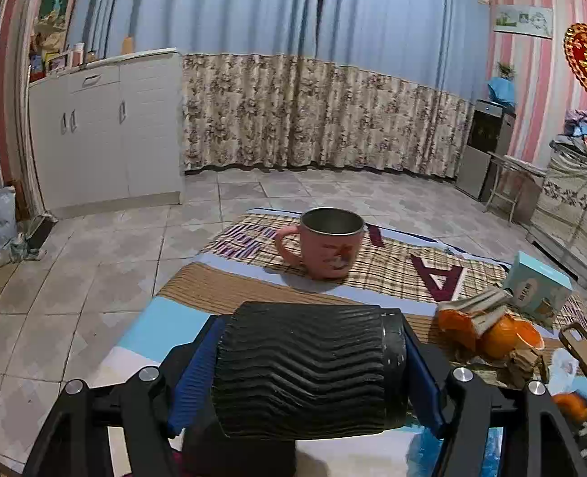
In the comparison between pixel (196,325) and the plaid mat located at (376,268), the closer to the camera is pixel (196,325).
The distance between the lens and the teal box located at (537,288) is 29 cm.
Of pixel (91,199) and the ribbed black container located at (305,367), the one in front from the camera's view is the ribbed black container located at (305,367).
Pixel (311,366) sits 9 cm from the camera.
From the lens, pixel (390,80) is about 212 cm away.
